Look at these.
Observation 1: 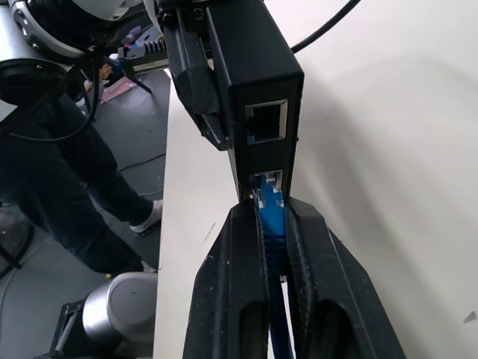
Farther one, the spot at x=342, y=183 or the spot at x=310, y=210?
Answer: The spot at x=342, y=183, by depth.
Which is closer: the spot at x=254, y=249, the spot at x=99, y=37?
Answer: the spot at x=254, y=249
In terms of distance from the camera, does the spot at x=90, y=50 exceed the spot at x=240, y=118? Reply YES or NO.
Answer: YES
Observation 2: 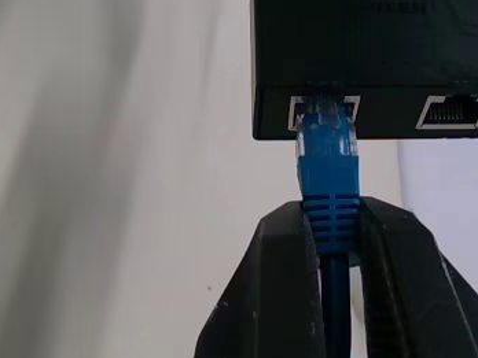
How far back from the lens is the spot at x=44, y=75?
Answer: 7.4 in or so.
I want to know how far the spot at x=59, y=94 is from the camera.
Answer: Somewhere near 7.5 in.
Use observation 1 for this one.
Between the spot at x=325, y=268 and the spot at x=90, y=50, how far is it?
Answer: That's roughly 10.2 in.
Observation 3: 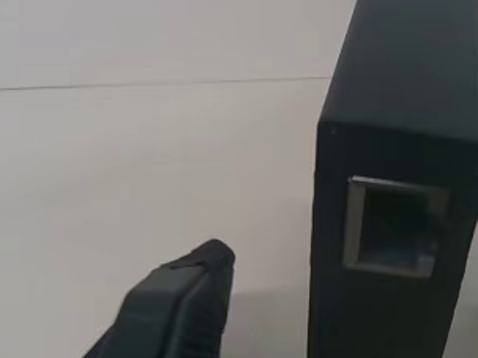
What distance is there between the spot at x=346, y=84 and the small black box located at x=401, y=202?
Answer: It comes to 0.7 in.
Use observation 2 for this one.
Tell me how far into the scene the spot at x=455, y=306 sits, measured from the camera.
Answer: I'd say 2.6 in.
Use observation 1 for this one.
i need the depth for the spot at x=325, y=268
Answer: The depth is 2.5 in.
